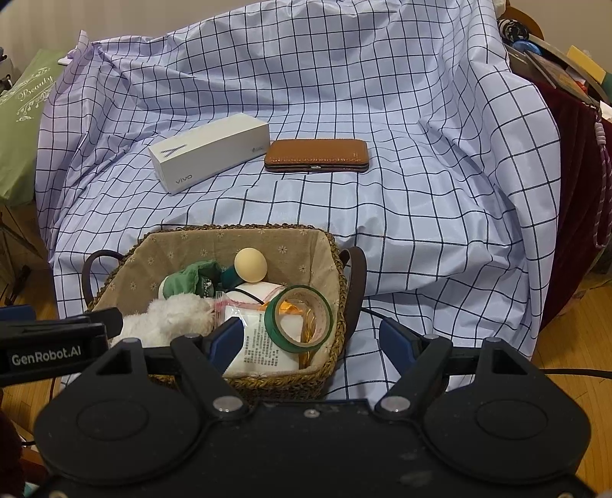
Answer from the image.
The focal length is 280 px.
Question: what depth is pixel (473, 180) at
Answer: 35.3 centimeters

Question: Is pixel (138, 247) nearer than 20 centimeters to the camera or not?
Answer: no

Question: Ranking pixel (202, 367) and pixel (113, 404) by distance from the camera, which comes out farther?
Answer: pixel (202, 367)

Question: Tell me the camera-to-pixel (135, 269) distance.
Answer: 28.7 centimeters

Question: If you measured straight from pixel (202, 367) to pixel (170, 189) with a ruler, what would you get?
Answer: 38.0 centimeters

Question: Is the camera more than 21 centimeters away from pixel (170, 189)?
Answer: yes

